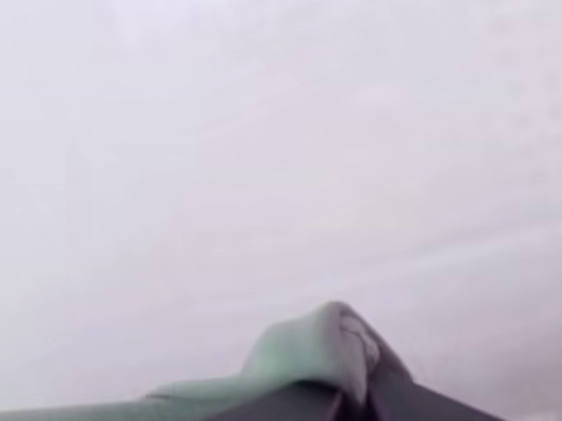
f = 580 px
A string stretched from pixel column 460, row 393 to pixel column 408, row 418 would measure 45.0 cm.
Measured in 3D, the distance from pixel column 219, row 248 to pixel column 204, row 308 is 6.1 cm.
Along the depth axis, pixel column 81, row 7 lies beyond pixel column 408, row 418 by 31.1 cm.
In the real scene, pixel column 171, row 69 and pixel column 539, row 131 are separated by 26.0 cm, point to point.
